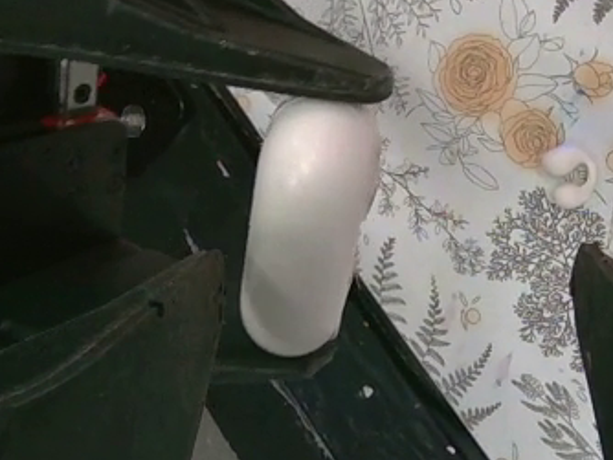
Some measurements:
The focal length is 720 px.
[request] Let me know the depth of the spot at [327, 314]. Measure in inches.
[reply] 6.7 inches
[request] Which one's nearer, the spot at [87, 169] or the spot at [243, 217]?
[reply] The spot at [87, 169]
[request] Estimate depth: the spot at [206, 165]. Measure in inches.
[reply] 17.1 inches
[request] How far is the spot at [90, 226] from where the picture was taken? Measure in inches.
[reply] 8.4 inches
